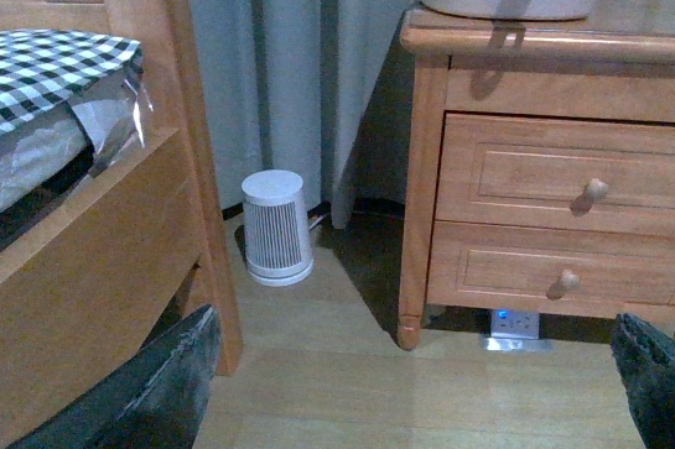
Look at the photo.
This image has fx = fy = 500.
Prompt: Could you tell me how far to the left or right the point at column 43, row 57 is from the fingers? Answer in inches. Count right as positive.
Response: -10.7

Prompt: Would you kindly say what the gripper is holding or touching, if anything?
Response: The gripper doesn't appear to be holding or touching anything.

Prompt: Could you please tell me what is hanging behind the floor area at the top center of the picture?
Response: A light blue-grey curtain

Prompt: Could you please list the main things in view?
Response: Wooden bed frame, checked fabric, curtain, white slatted cylinder, wooden drawers, floor outlet box, wooden floor, dark gripper fingers

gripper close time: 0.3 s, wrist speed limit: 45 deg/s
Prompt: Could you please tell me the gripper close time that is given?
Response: 0.3 s

